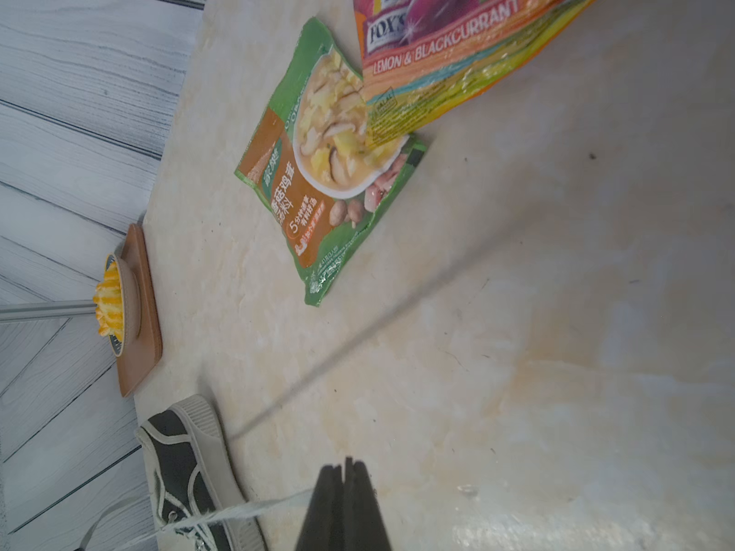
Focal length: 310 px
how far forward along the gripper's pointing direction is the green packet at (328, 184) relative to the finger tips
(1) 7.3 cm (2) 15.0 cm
2
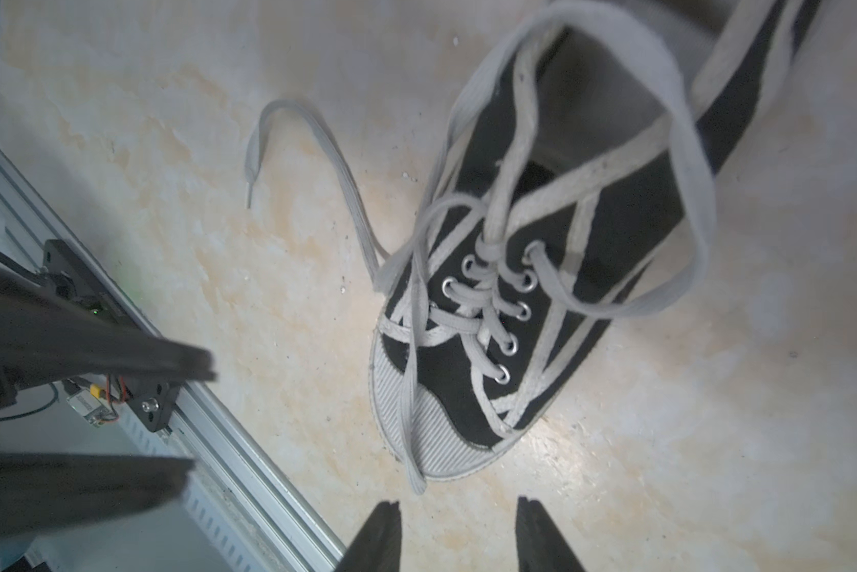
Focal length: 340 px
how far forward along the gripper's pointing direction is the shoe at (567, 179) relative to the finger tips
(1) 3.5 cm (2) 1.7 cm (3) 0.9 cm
1
